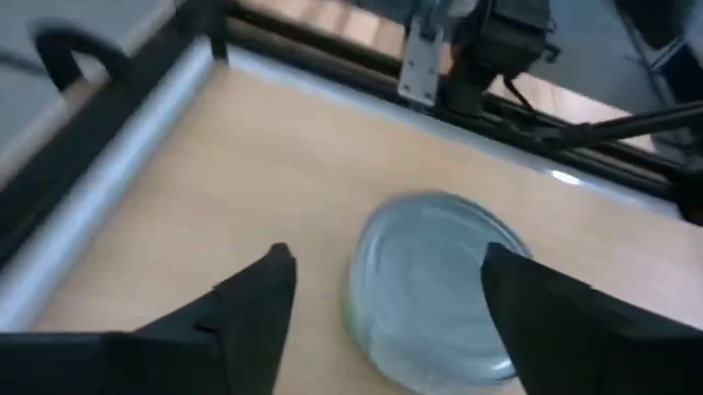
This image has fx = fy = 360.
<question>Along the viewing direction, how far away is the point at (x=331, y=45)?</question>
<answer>49.3 cm</answer>
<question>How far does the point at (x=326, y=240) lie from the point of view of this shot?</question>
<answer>17.6 cm</answer>
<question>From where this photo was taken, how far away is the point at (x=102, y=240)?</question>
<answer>14.9 cm</answer>
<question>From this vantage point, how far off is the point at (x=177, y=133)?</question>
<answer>18.7 cm</answer>
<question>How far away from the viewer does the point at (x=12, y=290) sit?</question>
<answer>12.7 cm</answer>
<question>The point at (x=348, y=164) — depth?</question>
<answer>20.6 cm</answer>
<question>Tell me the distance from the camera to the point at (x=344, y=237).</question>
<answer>18.0 cm</answer>
